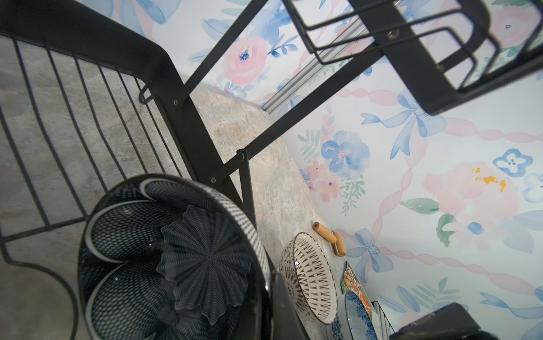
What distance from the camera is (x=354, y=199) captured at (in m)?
0.626

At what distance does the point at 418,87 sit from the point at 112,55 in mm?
269

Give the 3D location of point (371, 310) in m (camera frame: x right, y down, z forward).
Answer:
(0.301, 0.369, 0.547)

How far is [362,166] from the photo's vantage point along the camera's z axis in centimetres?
60.7

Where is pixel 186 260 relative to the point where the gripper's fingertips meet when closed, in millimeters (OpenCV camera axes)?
(-53, 3, 29)

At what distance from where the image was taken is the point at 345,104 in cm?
61.1

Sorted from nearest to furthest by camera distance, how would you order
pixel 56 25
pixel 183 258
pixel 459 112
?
1. pixel 183 258
2. pixel 56 25
3. pixel 459 112

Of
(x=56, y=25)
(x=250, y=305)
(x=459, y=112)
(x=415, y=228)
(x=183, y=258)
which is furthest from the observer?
(x=415, y=228)

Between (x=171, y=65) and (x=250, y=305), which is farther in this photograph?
(x=171, y=65)

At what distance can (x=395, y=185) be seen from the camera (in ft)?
1.883

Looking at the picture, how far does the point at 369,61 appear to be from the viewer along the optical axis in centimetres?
13.5

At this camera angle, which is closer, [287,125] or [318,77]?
[287,125]

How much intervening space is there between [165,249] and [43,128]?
0.425ft

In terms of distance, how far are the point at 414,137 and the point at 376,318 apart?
1.654ft

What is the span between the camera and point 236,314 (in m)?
0.109

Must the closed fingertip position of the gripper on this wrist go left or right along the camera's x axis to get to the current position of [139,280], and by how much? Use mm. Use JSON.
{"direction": "left", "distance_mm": 80}

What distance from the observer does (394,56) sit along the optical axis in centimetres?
12.2

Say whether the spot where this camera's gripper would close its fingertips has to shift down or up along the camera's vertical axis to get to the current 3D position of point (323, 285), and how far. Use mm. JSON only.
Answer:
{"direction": "down", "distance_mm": 117}

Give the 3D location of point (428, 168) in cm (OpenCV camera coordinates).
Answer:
(45.6, -1.2, 53.6)

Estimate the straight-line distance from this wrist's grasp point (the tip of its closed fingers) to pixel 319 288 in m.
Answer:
0.254

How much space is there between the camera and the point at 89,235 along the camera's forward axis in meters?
0.102

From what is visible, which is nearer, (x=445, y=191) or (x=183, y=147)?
(x=183, y=147)

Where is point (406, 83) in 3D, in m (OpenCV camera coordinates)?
(0.088, -0.053, 0.121)

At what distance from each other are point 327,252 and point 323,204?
0.205 metres

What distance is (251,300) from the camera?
74mm

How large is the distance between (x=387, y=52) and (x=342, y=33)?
0.568m

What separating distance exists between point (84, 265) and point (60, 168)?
3.35 inches
